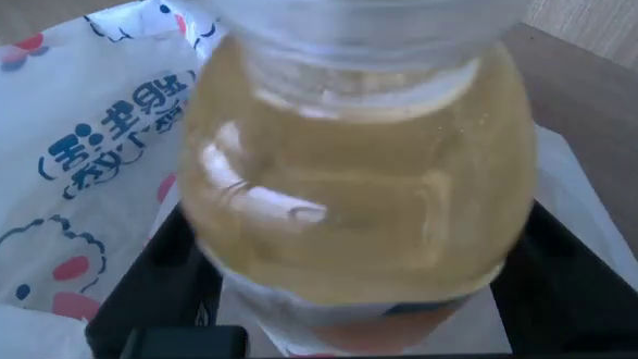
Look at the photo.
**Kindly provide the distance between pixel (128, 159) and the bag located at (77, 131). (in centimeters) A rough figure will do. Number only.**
3

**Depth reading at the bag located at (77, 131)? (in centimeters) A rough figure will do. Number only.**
22

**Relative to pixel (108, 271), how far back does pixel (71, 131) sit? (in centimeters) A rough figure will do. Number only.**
3

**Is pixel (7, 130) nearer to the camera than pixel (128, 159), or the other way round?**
pixel (7, 130)

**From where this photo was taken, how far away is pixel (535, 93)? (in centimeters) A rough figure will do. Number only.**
26

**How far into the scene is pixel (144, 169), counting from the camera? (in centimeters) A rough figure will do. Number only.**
22

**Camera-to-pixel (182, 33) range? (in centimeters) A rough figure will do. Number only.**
21

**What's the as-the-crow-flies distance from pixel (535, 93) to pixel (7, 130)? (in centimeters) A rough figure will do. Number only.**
33

